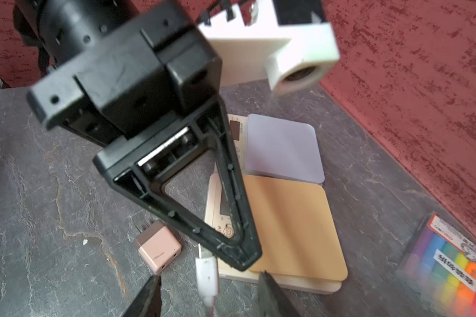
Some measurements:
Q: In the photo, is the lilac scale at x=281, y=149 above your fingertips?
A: yes
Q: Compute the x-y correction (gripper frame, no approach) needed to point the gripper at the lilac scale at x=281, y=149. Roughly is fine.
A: right 12 centimeters and down 5 centimeters
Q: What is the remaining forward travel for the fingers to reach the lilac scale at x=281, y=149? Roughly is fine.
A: 27 centimeters
